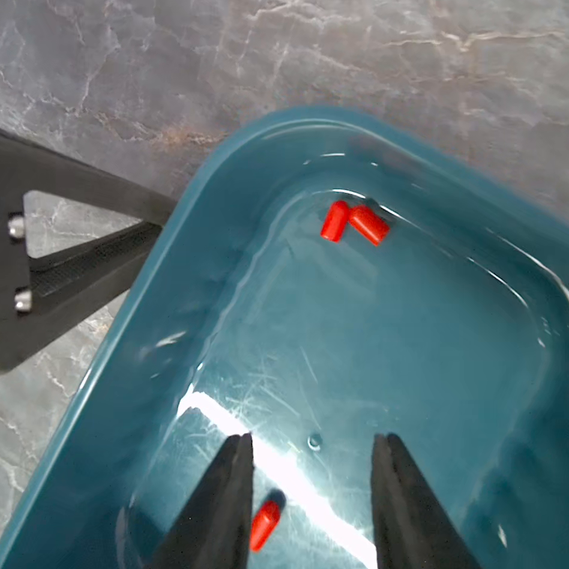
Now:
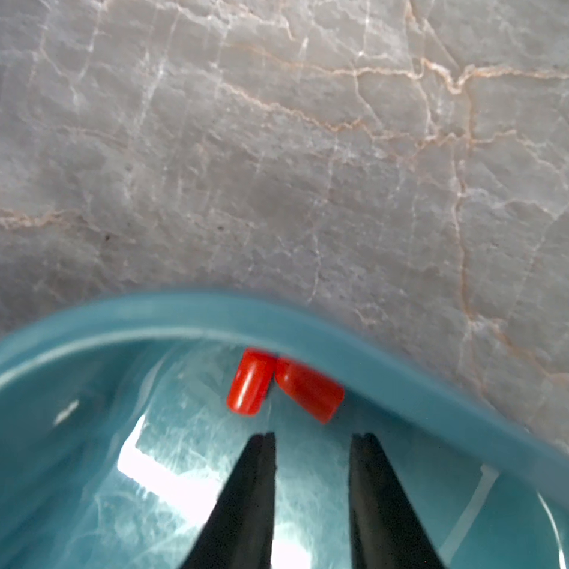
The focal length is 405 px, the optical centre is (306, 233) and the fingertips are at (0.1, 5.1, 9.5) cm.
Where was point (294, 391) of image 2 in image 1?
[360, 226]
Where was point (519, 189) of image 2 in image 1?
[507, 108]
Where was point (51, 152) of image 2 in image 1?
[224, 100]
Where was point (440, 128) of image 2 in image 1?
[454, 73]
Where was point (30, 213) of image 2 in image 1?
[211, 135]
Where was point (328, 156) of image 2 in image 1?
[382, 94]
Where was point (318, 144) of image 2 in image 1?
[376, 87]
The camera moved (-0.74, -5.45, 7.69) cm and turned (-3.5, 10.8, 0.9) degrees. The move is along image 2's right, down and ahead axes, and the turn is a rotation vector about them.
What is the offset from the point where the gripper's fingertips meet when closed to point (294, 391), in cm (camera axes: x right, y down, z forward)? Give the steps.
Match in image 1: (360, 226)
Lens distortion: small
With the camera's turn undone = (360, 226) rotated by (3.5, -10.8, -0.9) degrees = (283, 201)
Shift in y = 201 - 391 = -190 px
Pixels from centre = 201 - 233 = -32 px
Depth = (focal length · move down - pixels from centre · move ahead) / shift = (405 · (-5.45) - (-32) · 7.69) / (-190) = (-2207.25 - (-246.08)) / (-190) = -1961.17 / (-190) = 10.3 cm
Right of the camera ≈ -0.3 cm
Down from the camera ≈ 3.7 cm
From the fingertips = (right, down, depth) - fingertips = (-0.3, 3.7, 10.3) - (0.1, 5.1, 9.5) = (-0.4, -1.4, 0.8) cm
Between the fingers? maybe
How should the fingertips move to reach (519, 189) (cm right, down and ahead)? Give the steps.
Match in image 1: (507, 108)
Lens distortion: small, but non-square pixels can throw off triangulation
Depth ≈ 11.9 cm
Right of the camera = (x - centre x) · depth / focal length = (519 - 306) · 11.9 / 405 = 6.3 cm
Down from the camera = (y - centre y) · depth / focal length = (189 - 233) · 11.9 / 405 = -1.3 cm
From the fingertips = (right, down, depth) - fingertips = (6.3, -1.3, 11.9) - (0.1, 5.1, 9.5) = (6.2, -6.4, 2.4) cm
Between the fingers? no
